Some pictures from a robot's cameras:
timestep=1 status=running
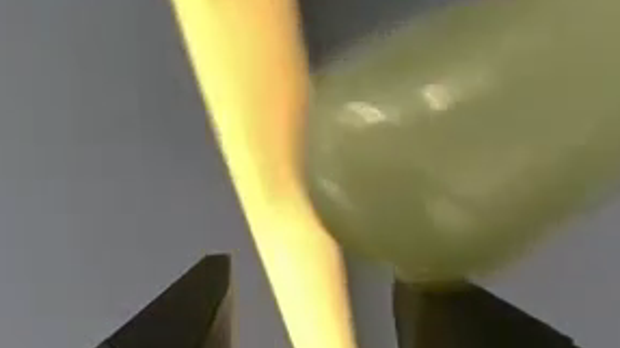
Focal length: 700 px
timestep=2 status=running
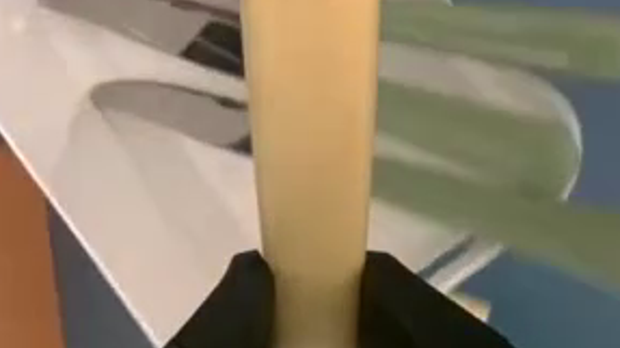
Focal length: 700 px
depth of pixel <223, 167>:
11.3 inches.
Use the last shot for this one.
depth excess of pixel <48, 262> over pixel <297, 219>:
7.7 inches.
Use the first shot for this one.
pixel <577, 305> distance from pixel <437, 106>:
3.2 inches.
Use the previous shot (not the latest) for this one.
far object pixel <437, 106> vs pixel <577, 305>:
Pixel <577, 305>.
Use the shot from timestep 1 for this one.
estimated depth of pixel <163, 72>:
5.0 inches.
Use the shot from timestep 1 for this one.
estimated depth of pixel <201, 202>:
5.2 inches.
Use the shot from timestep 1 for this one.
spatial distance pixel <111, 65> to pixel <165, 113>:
0.5 inches.
